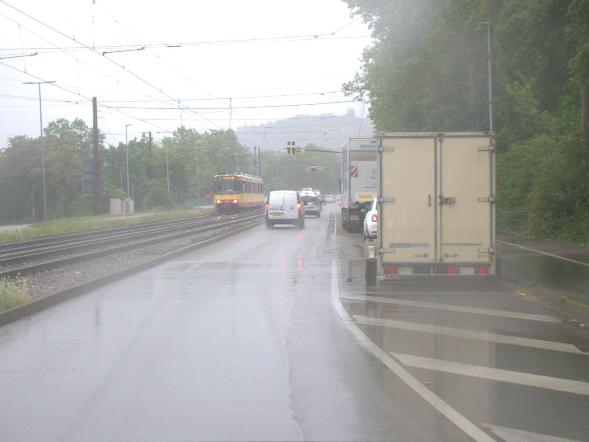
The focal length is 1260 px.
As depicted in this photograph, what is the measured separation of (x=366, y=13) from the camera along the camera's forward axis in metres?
72.8

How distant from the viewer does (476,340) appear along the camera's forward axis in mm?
20451

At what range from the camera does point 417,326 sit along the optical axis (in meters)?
20.5

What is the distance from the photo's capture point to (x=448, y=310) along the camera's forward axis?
2059 cm

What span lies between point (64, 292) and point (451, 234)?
635 cm

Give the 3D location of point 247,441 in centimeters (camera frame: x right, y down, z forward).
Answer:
(-29, 135, 775)

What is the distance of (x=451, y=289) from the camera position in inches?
797

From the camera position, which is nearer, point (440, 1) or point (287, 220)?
point (440, 1)

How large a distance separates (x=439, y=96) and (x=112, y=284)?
44.3 m

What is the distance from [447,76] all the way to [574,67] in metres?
31.7

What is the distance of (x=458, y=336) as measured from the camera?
20.5 meters

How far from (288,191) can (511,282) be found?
3759 cm

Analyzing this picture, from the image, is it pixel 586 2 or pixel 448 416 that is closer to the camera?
pixel 448 416

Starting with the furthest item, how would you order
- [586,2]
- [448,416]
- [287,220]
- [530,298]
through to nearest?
[287,220]
[586,2]
[448,416]
[530,298]

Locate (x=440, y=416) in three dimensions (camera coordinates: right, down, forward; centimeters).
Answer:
(235, 312, 2039)

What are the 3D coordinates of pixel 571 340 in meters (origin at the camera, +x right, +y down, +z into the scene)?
(2.85, 1.22, 13.04)

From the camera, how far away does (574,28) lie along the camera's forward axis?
30752mm

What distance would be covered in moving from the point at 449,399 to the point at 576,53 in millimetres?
12855

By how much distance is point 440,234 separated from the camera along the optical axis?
20.6 m

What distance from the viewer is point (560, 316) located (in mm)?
15641

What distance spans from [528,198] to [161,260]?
62.0 ft

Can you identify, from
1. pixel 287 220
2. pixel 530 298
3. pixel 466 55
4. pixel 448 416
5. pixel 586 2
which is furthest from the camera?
pixel 466 55

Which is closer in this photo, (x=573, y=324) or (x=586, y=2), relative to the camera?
(x=573, y=324)
